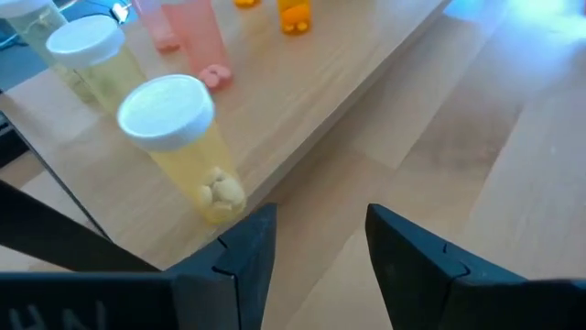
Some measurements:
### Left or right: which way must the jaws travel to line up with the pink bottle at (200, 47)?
Left

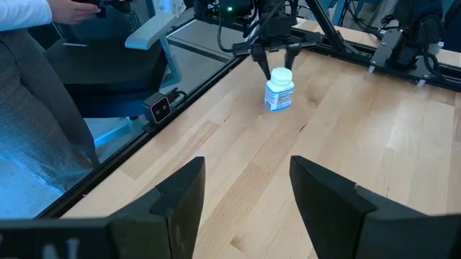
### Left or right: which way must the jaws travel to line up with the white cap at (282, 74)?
Right

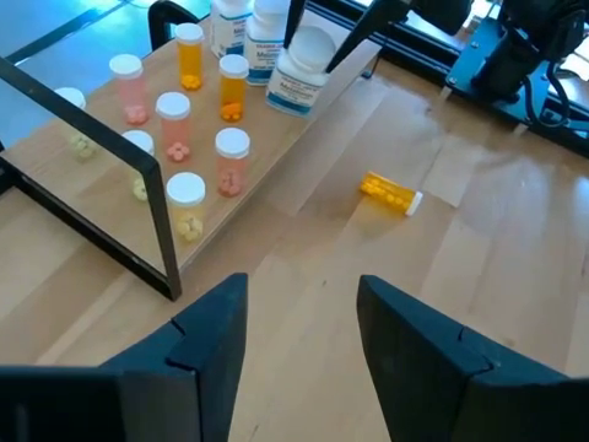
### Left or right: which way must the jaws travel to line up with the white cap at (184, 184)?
Left

